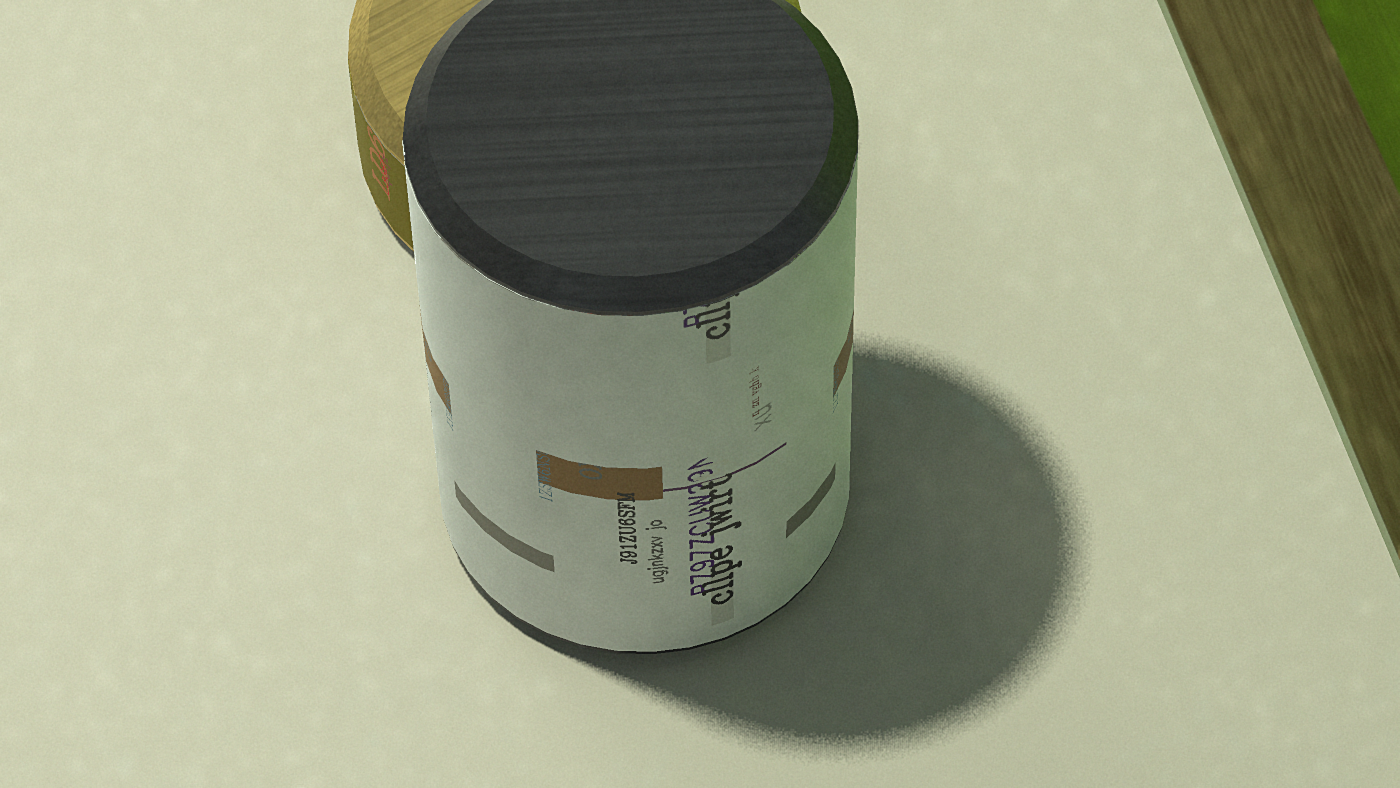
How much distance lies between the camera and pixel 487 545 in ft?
2.608

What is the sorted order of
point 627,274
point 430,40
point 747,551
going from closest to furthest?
point 627,274 < point 747,551 < point 430,40

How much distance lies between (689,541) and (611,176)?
0.249 ft

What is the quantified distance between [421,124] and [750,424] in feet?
0.243

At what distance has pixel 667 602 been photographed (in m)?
0.789

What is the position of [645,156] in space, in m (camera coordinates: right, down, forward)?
(-0.009, -0.038, 0.732)

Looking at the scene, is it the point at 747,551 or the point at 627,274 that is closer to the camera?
the point at 627,274

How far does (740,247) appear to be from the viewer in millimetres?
721

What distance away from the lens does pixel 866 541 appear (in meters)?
0.821

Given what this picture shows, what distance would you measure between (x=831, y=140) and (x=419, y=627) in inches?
5.26

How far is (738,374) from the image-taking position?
74.0 cm

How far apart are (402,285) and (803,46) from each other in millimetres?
137

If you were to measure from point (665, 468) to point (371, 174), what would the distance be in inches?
4.89

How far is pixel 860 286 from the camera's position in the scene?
0.853 meters

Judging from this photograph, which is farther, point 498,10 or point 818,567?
point 818,567

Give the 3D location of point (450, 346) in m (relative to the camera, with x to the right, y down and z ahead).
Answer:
(-0.041, -0.008, 0.754)

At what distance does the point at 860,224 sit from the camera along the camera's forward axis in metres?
0.862

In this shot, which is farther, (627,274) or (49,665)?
(49,665)

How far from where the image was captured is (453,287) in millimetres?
737

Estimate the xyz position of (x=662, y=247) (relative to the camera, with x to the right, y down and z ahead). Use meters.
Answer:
(-0.006, -0.023, 0.721)

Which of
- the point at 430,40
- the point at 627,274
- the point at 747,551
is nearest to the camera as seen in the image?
the point at 627,274

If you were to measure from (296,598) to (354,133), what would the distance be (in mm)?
106

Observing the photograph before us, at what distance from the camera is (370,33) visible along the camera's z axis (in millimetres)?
845
